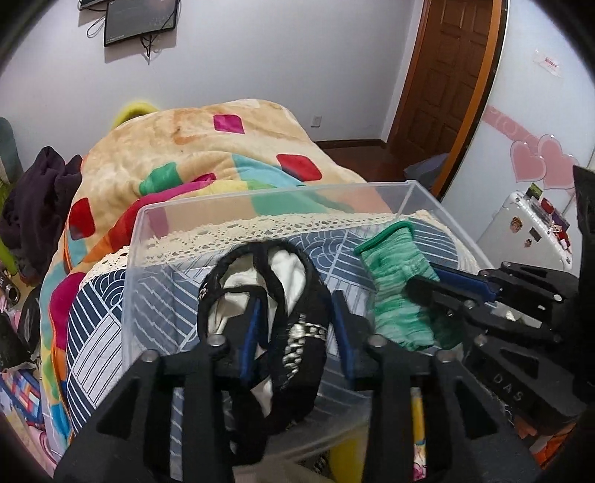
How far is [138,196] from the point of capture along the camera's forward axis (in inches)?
14.75

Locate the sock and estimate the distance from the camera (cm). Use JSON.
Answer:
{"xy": [394, 282], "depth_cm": 16.0}

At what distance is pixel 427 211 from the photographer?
0.202 m

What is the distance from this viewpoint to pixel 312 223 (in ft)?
0.811

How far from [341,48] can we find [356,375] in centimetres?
184.5

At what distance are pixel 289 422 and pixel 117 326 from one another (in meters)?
0.155

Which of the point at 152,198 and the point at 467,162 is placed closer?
the point at 152,198

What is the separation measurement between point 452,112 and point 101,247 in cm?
214.4

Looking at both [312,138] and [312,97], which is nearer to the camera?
[312,97]

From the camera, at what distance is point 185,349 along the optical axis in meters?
0.139

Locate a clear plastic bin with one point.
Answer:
[148,260]

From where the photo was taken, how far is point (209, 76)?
988 millimetres

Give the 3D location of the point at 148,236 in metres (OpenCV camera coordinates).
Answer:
(-0.103, -0.002, 0.134)

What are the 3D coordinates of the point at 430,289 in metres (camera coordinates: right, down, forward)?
(0.084, 0.031, 0.126)

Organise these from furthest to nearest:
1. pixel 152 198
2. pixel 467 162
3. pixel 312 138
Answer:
1. pixel 312 138
2. pixel 467 162
3. pixel 152 198

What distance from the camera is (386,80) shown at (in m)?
1.567

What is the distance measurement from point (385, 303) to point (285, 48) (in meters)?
1.543

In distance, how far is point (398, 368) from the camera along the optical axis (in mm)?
64

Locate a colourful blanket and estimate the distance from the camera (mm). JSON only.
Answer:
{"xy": [193, 148], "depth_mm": 445}

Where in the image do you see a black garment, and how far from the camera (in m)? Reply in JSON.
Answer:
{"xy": [297, 297], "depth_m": 0.121}

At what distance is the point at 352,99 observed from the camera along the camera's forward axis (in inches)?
62.85
